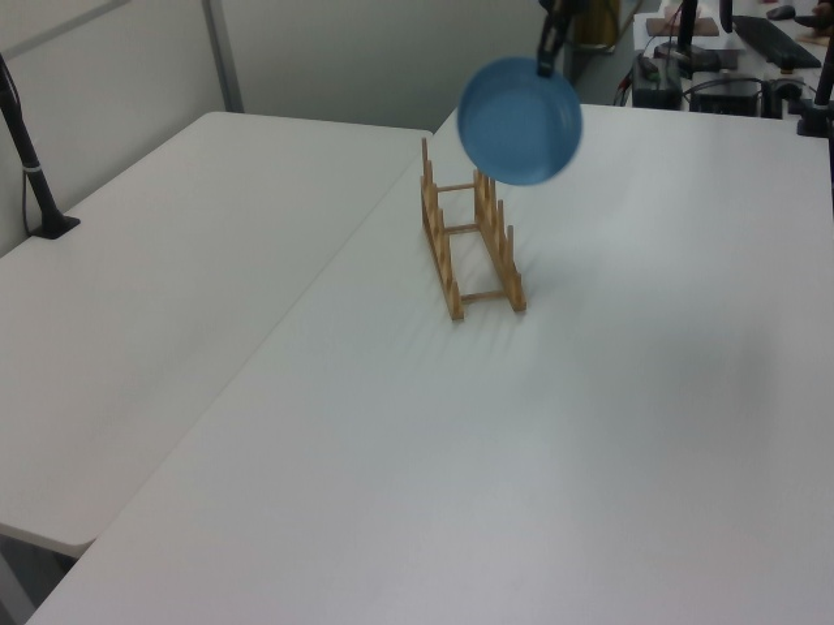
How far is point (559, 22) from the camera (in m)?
1.091
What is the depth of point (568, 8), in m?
1.071
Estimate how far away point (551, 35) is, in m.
1.104
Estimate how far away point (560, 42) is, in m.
1.139
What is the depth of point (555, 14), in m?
1.083
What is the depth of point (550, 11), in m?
1.083
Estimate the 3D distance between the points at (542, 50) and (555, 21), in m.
0.041
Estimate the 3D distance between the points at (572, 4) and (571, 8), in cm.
0.6
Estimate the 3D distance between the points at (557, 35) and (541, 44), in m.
0.025
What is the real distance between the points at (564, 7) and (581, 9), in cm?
2.7
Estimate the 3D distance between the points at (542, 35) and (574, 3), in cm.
8.3
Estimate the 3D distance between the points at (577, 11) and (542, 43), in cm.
6.2
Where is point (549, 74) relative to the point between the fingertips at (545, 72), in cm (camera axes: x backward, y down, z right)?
1.0, 0.7, 0.4
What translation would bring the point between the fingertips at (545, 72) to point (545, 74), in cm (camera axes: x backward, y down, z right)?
1.6, 0.9, -0.3
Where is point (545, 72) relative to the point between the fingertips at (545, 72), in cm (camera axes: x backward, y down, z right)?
1.8, 0.5, -0.3
